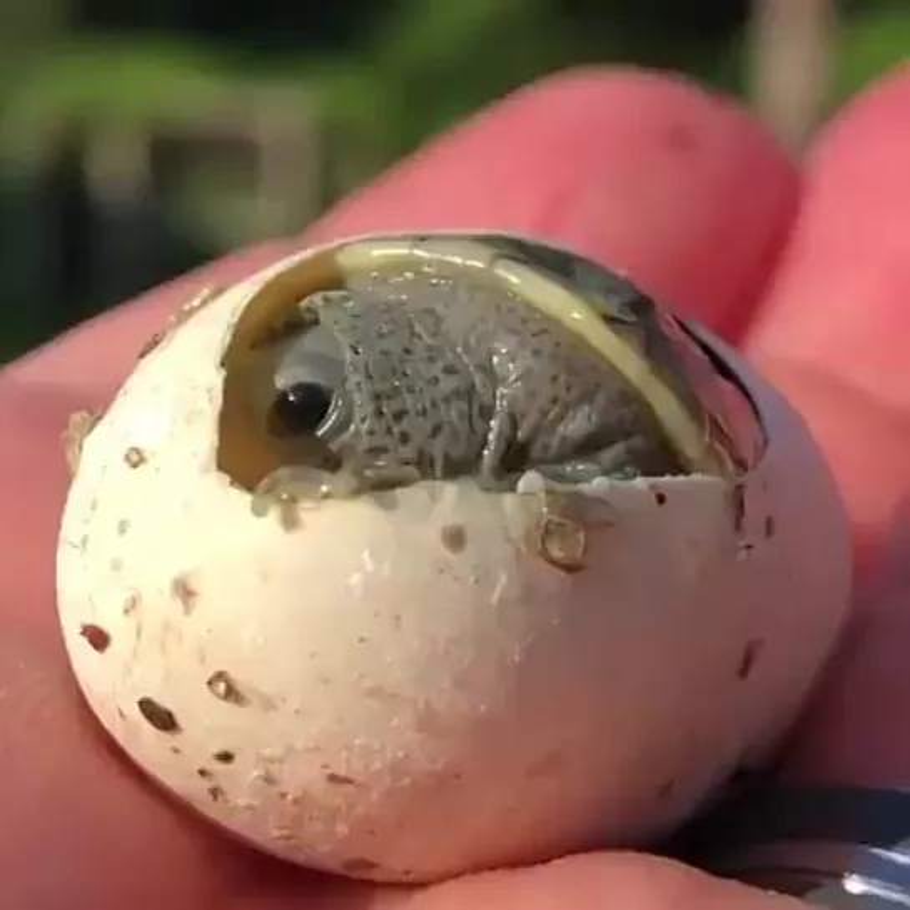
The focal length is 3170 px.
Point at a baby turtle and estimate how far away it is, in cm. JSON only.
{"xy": [485, 374], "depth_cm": 12.3}
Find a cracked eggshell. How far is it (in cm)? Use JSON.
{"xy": [439, 638], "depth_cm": 11.7}
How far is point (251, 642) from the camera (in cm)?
11.8
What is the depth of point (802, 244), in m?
0.182
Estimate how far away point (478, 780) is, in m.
0.119
